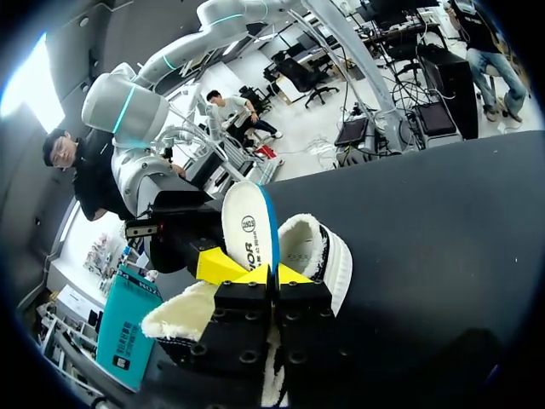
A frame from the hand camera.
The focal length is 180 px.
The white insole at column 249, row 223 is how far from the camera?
12.7 cm
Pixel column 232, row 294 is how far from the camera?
7.4 cm
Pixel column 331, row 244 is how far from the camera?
12.9 cm
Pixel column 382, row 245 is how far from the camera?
13.9 cm
